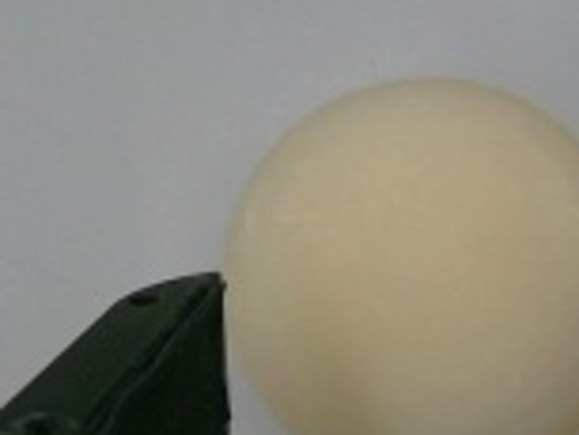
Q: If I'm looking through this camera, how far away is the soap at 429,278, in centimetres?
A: 11.6
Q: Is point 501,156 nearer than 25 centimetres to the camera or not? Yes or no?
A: yes
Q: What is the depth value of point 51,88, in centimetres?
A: 19.0
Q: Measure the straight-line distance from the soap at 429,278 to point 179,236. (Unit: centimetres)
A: 6.7
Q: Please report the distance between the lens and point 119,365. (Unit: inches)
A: 3.1
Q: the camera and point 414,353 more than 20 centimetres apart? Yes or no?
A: no
